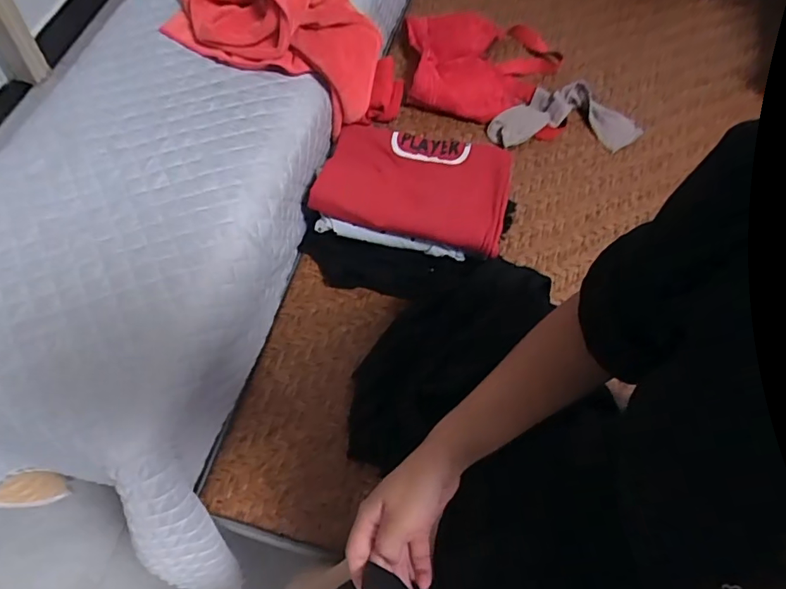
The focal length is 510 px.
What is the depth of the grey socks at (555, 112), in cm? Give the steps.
Edge pixels: (486, 127), (642, 131)
Physical size: about 25.6 cm
Size in the image = sqrt((642 - 486)^2 + (131 - 127)^2) = 156 px
Distance = focal length * physical size / size in the image = 510 * 25.6 / 156 = 83.7 cm
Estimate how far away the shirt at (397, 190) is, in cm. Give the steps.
Edge pixels: (323, 164), (507, 211)
Physical size: about 24.8 cm
Size in the image = sqrt((507 - 323)^2 + (211 - 164)^2) = 190 px
Distance = focal length * physical size / size in the image = 510 * 24.8 / 190 = 66.6 cm
